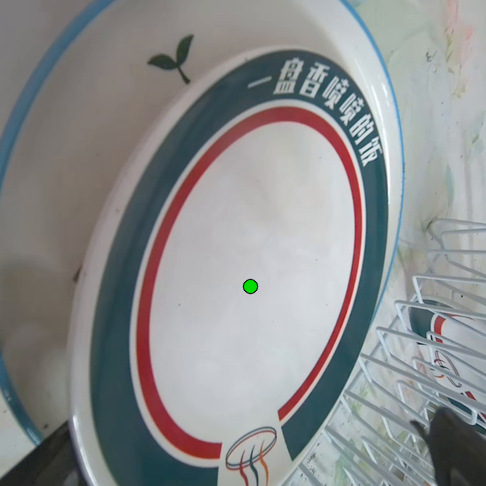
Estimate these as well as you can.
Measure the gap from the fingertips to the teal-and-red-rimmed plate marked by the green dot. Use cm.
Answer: 6.5
